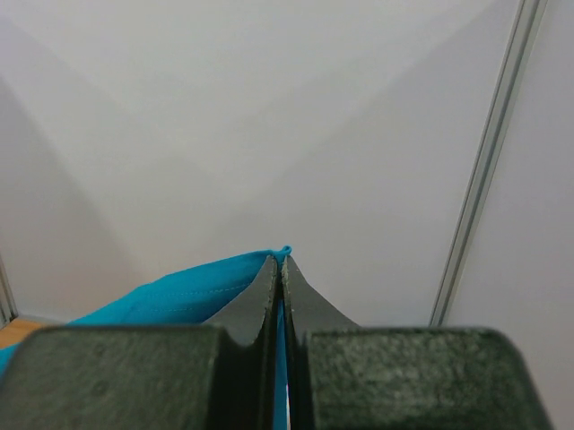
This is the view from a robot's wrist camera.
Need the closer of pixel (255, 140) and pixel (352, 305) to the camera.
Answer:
Pixel (255, 140).
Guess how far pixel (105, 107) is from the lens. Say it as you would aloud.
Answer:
Seventy-four centimetres.
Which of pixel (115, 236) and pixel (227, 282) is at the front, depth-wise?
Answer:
Pixel (227, 282).
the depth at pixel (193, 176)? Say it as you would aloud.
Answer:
Seventy-nine centimetres.
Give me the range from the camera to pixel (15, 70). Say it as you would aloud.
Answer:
Seventy-four centimetres.
